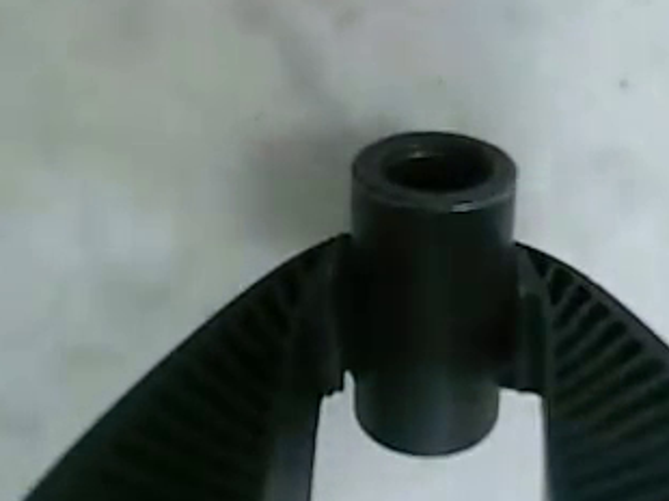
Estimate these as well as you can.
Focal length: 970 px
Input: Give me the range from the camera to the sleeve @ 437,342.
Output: About 0.114 m from the camera.
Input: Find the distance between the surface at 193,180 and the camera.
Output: It's about 0.129 m away.
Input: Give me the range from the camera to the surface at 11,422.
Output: Depth: 0.146 m.
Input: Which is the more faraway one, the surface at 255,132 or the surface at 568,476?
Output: The more distant is the surface at 255,132.
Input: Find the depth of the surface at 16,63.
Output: I'd say 0.125 m.
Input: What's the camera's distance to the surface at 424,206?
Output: 0.107 m, roughly.
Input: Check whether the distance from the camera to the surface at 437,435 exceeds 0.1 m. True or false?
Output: True
